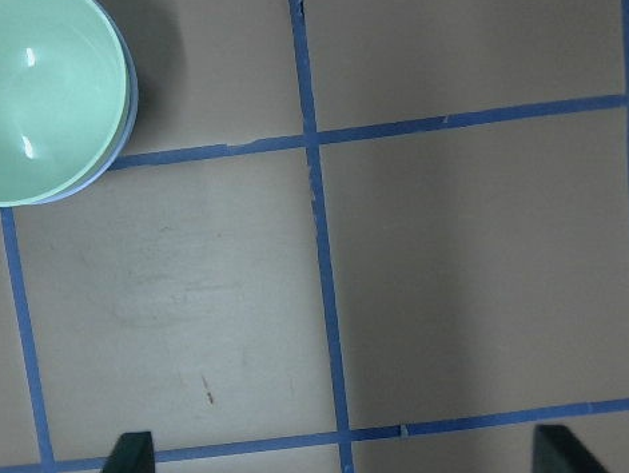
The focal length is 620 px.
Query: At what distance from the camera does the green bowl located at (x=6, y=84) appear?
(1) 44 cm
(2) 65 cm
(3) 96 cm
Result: (1) 44 cm
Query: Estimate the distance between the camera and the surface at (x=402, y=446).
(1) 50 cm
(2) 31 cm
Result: (1) 50 cm
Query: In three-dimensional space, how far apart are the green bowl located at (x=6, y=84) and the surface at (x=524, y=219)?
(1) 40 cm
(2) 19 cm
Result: (1) 40 cm
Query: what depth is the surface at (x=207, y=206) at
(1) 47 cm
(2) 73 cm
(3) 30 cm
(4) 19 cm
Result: (1) 47 cm
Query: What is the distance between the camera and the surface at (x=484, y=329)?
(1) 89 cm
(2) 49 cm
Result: (2) 49 cm
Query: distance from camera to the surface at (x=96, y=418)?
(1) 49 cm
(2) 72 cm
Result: (1) 49 cm
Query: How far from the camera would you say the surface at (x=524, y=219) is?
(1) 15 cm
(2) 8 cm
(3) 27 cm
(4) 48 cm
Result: (4) 48 cm
